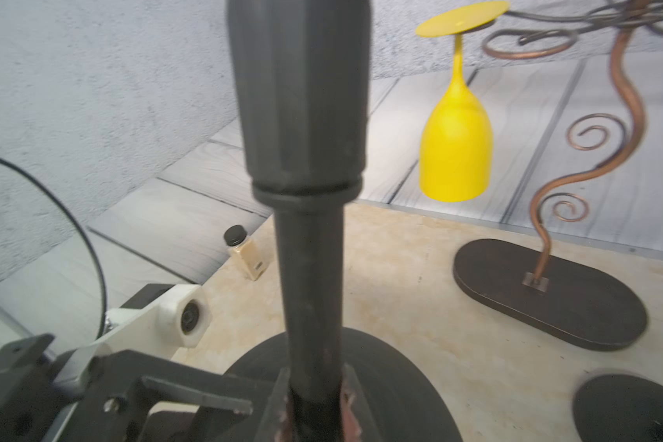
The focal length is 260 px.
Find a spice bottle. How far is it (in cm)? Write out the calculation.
Position in the image: (243, 250)
Edges: (229, 228), (258, 276)
Size in pixels = sqrt((258 - 229)**2 + (276 - 228)**2) = 56 px
Real size ~ 10.9 cm
Distance from the camera = focal length * real size / size in pixels = 260 * 10.9 / 56 = 50.6 cm
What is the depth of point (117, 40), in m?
0.39
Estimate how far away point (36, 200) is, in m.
0.35
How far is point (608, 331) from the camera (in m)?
0.31
